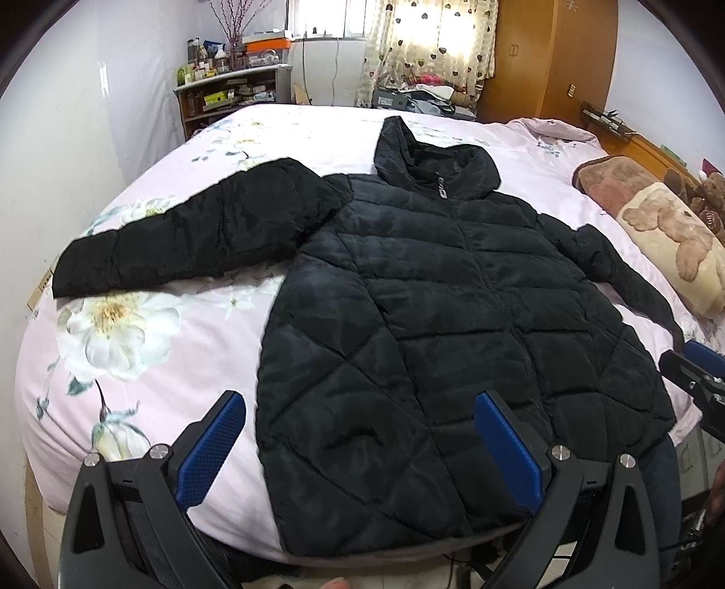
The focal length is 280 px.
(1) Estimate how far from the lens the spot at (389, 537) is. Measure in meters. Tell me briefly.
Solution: The spot at (389, 537) sits 0.141 m from the camera.
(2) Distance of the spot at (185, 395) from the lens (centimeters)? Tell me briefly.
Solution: Measured from the camera, the spot at (185, 395) is 20.8 cm away.
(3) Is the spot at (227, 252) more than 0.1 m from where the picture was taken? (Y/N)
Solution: Y
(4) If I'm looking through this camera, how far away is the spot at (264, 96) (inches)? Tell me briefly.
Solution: The camera sees the spot at (264, 96) at a depth of 50.6 in.
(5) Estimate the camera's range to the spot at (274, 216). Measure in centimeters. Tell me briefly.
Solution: The camera is separated from the spot at (274, 216) by 31.2 cm.
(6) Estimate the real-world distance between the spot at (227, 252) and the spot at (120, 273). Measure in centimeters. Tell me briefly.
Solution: Measured point to point, the spot at (227, 252) and the spot at (120, 273) are 15.9 cm apart.
